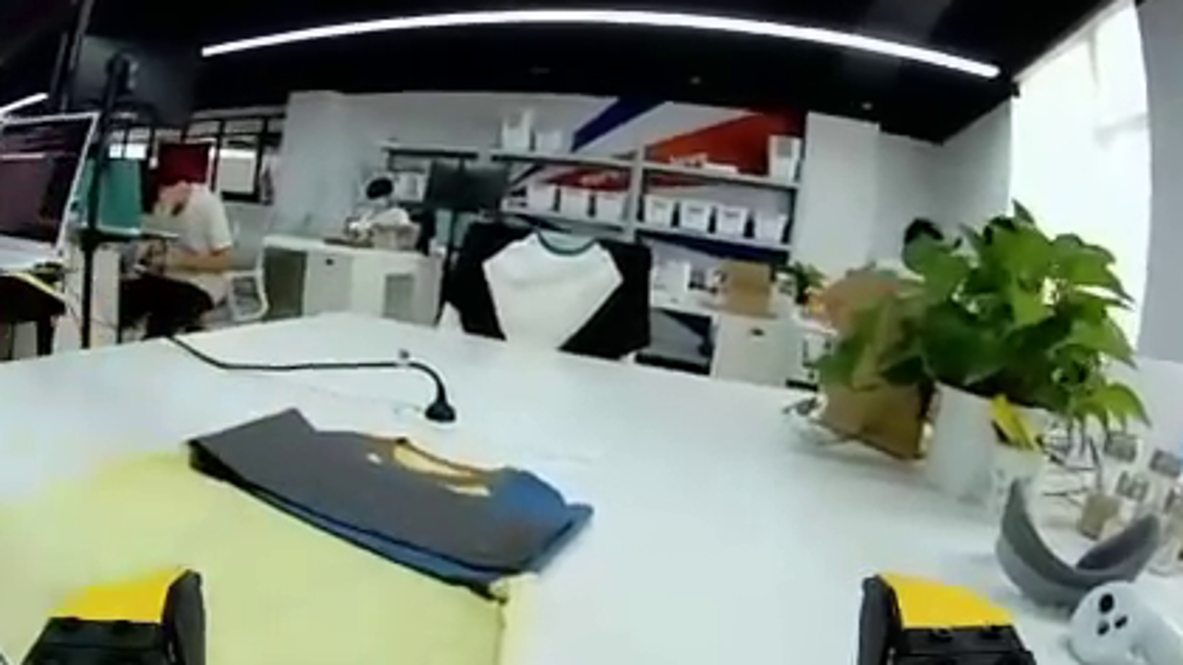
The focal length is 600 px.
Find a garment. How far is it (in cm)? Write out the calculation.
Pixel: (615, 328)
Endpoints: (449, 275), (649, 305)
Size in the image = sqrt((649 - 449)^2 + (305 - 275)^2) = 202 px
Actual size: about 46.8 cm
Depth = focal length * actual size / size in the image = 600 * 46.8 / 202 = 139.0 cm
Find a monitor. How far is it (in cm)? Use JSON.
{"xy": [40, 153], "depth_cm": 75.0}
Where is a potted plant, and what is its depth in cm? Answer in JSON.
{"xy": [1004, 308], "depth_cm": 50.2}
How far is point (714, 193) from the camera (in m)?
5.024
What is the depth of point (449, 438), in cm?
63.3
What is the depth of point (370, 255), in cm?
383.9
